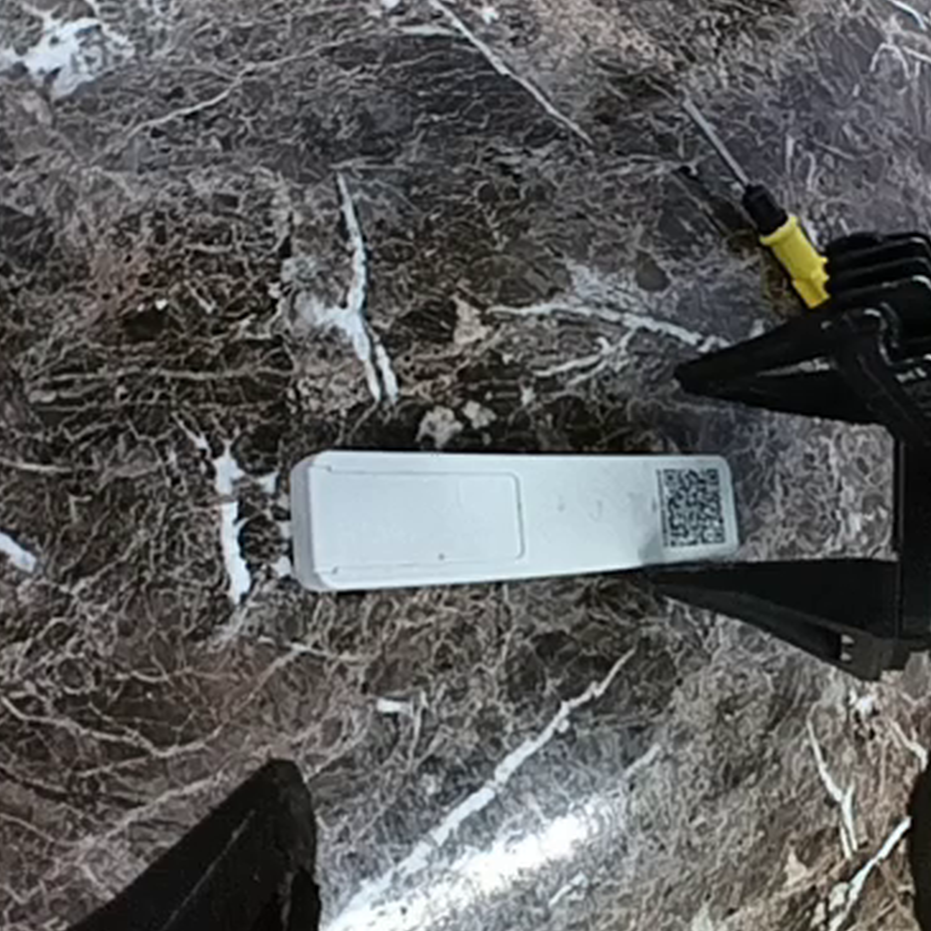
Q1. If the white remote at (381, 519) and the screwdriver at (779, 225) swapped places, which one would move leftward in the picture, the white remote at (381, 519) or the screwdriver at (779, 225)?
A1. the screwdriver

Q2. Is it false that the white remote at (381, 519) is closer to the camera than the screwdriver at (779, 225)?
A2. no

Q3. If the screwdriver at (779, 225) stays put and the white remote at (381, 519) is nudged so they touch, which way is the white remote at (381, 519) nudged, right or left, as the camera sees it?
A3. right

